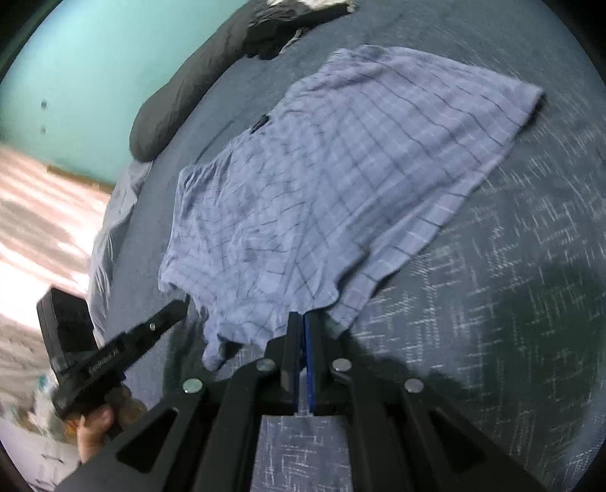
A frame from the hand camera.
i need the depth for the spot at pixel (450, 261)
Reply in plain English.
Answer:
Its depth is about 91 mm.
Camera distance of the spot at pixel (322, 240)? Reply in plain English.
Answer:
Looks like 146 mm.
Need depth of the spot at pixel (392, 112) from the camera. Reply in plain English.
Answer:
134 mm, roughly.
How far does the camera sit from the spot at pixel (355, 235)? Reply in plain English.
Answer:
It's roughly 126 mm from the lens.
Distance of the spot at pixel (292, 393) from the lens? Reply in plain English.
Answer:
Somewhere near 69 mm.
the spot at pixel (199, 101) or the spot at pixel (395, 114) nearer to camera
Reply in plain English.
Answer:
I'd say the spot at pixel (395, 114).
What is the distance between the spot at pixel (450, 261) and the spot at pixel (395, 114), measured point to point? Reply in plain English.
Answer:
Just about 112 mm.
